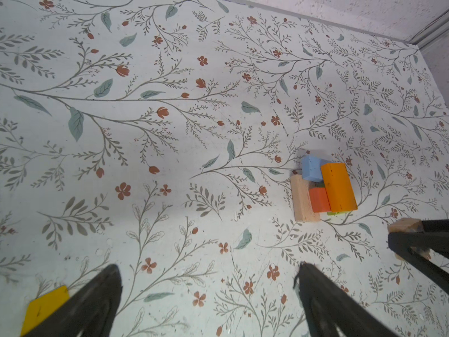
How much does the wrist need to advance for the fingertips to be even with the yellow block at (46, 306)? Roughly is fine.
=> ~3 centimeters
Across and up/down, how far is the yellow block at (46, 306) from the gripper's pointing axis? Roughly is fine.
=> 14 centimeters left, then 8 centimeters down
